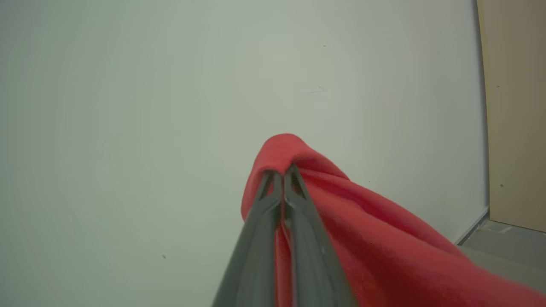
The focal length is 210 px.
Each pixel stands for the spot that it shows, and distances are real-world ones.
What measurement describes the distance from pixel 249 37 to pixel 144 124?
0.954ft

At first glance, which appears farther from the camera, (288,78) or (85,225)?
(288,78)

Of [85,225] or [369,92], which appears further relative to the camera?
[369,92]

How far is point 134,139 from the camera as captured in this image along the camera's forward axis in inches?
14.86

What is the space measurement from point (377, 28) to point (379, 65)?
111mm

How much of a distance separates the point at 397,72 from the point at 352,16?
0.237 m

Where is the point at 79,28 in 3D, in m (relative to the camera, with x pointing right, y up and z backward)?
(-0.327, 0.226, -0.323)

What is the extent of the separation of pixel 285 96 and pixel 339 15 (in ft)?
0.959

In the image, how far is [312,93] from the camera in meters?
0.541

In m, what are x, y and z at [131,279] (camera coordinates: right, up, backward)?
(-0.268, -0.222, -0.375)

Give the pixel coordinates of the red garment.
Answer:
(384,247)

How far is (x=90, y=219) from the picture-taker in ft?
1.143

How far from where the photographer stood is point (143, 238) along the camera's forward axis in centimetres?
38.6

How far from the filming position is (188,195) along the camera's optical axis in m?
0.424

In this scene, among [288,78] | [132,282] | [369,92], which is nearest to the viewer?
[132,282]

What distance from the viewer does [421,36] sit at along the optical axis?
71.5 cm

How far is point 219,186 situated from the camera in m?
0.453

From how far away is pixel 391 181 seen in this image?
691 mm
